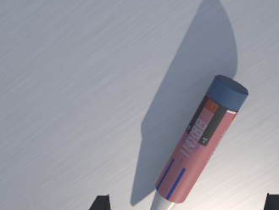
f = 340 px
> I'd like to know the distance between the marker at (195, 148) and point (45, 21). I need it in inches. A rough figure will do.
Looks like 3 in.
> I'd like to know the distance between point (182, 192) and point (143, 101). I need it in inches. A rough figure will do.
Looks like 2 in.
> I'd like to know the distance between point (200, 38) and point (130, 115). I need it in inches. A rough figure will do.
Looks like 2 in.
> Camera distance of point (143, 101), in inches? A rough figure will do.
That's 6 in.
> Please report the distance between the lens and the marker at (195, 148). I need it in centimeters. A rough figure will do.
The marker at (195, 148) sits about 15 cm away.
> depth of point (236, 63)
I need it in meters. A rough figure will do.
Its depth is about 0.16 m.
